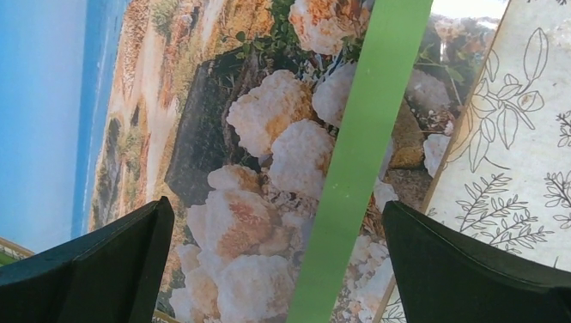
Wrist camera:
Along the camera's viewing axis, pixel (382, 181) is 17.9 centimetres out.
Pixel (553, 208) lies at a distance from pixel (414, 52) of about 9.7 centimetres.
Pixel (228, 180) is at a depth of 20.4 centimetres.
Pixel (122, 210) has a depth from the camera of 23.2 centimetres.
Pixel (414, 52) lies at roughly 14.0 centimetres from the camera.
